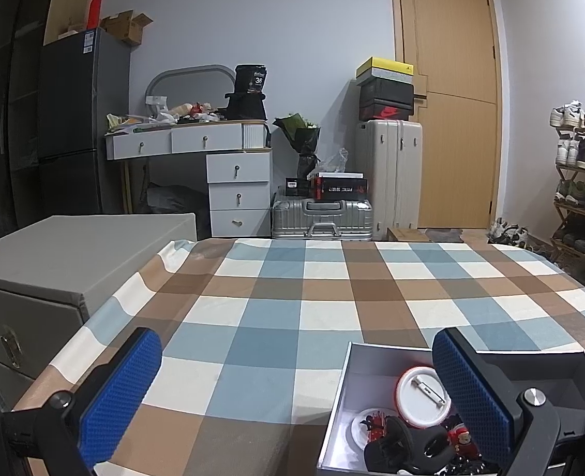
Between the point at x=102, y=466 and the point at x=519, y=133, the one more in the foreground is the point at x=102, y=466.
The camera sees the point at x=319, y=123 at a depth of 2.02 m.
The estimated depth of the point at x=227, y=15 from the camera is 1.77 m.
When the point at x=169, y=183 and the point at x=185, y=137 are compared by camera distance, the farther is the point at x=169, y=183.
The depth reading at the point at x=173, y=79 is 1.84 m.
